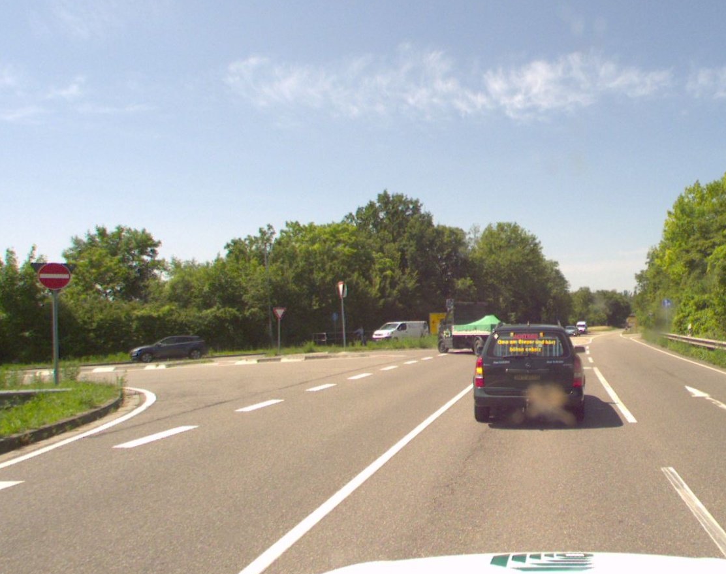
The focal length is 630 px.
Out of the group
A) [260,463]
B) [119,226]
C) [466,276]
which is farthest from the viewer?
[466,276]

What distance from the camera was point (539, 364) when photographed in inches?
333

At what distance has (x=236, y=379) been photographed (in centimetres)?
1883

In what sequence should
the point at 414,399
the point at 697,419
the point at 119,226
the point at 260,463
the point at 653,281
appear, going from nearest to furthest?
the point at 260,463 < the point at 697,419 < the point at 414,399 < the point at 119,226 < the point at 653,281

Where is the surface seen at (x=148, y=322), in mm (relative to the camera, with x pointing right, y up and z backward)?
(-13544, -2431, -47875)

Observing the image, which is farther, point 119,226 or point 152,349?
point 119,226

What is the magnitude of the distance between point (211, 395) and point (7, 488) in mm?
7455

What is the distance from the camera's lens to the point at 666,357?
880 inches

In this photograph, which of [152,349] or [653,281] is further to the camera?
[653,281]

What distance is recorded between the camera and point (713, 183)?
45.4 m

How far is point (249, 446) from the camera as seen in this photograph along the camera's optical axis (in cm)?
821

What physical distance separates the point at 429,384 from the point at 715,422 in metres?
7.69

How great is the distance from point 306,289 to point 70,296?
638 inches

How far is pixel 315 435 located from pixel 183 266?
155 feet

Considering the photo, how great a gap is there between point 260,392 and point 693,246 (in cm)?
3888

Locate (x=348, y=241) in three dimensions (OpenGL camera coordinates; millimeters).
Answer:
(-768, 4030, -59934)

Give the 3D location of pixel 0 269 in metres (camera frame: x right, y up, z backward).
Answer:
(-21.33, 0.96, -46.78)

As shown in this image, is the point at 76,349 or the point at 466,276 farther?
the point at 466,276

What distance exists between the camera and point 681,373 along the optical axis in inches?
621

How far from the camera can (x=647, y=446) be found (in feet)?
22.1

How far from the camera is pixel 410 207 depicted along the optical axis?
233ft

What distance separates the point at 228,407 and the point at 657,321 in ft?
155

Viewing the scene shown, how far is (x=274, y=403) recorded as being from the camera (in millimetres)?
12389
